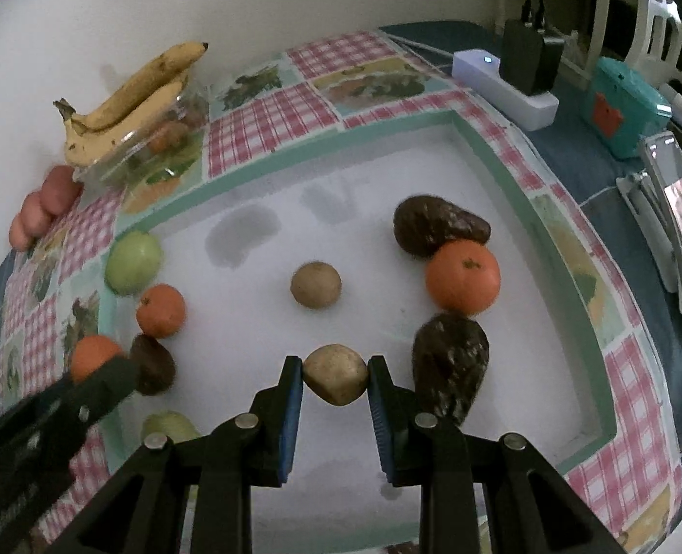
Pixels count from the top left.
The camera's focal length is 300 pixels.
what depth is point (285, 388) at 0.095 metres
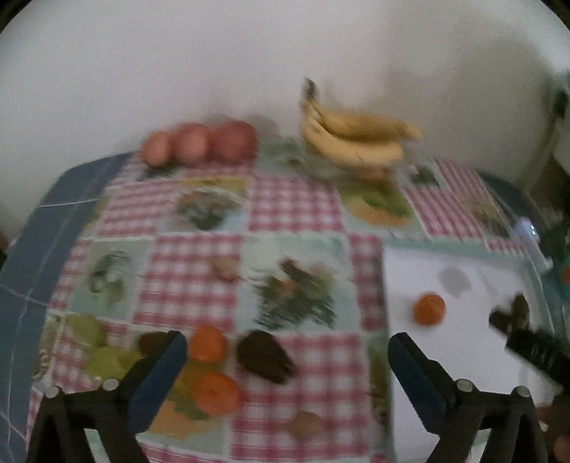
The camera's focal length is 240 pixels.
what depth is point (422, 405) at 0.061 metres
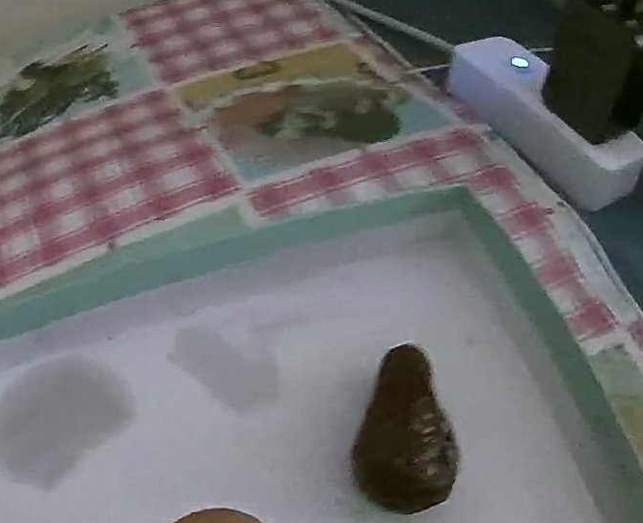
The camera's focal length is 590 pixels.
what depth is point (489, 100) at 0.314 metres
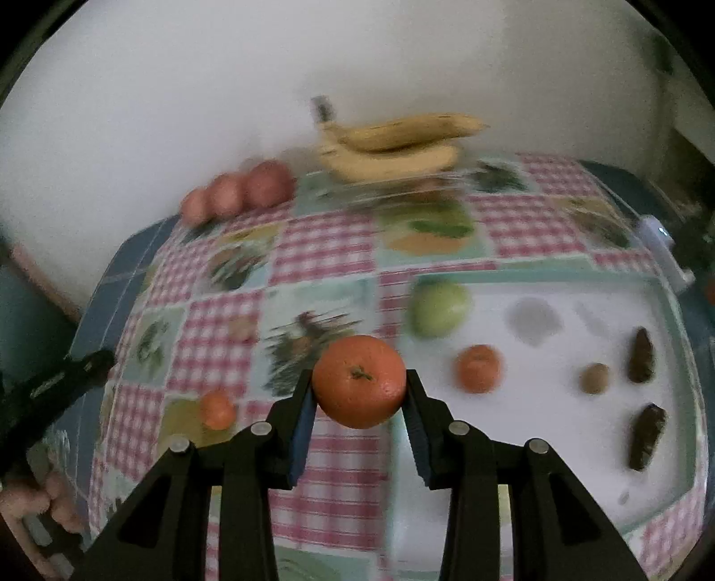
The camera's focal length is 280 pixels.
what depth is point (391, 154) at 0.291 metres
